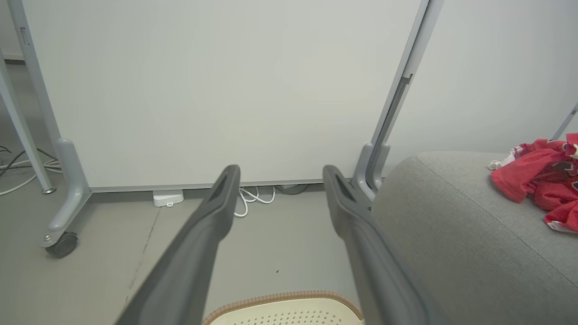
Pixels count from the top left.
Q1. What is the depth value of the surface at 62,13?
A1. approx. 17.0 inches

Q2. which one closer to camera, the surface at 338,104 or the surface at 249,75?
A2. the surface at 249,75

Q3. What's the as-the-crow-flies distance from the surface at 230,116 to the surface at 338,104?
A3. approx. 13.6 inches

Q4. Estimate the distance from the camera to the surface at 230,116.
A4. approx. 25.3 inches

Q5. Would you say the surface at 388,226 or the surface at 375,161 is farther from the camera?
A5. the surface at 375,161

